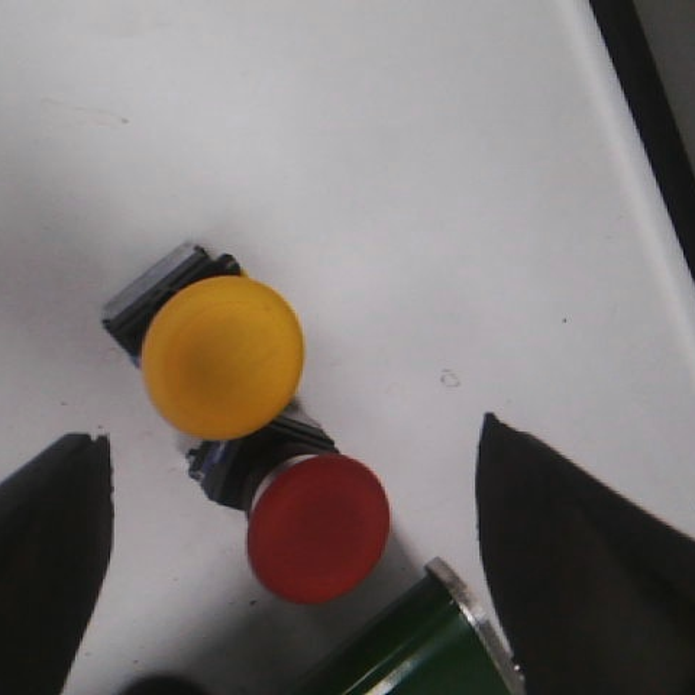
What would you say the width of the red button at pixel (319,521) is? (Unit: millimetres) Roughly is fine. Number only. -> 38
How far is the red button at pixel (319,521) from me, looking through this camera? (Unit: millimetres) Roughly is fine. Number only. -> 178
